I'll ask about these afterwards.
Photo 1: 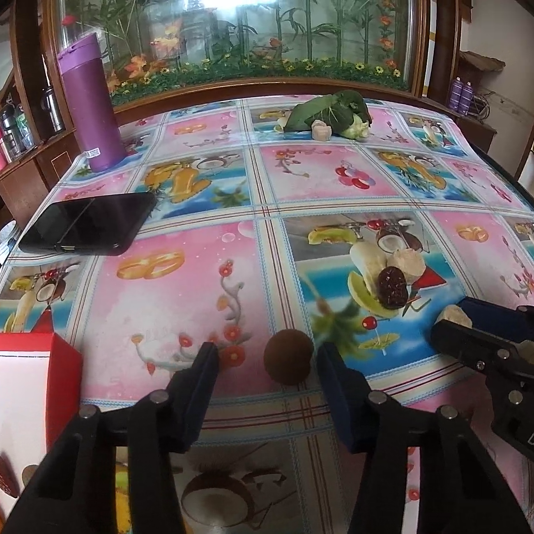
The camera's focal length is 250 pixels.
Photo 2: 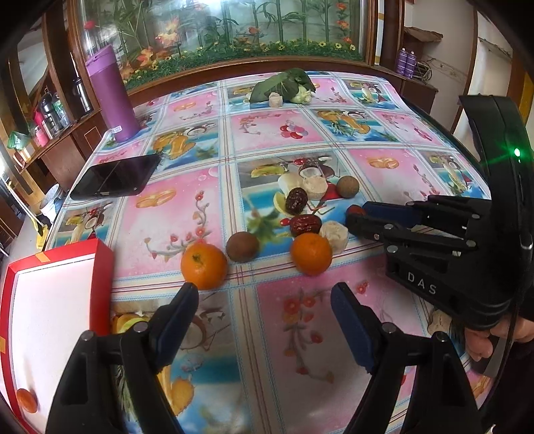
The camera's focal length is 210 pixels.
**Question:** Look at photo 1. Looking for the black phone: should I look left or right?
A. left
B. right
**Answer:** A

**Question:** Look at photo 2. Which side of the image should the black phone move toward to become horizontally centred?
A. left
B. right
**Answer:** B

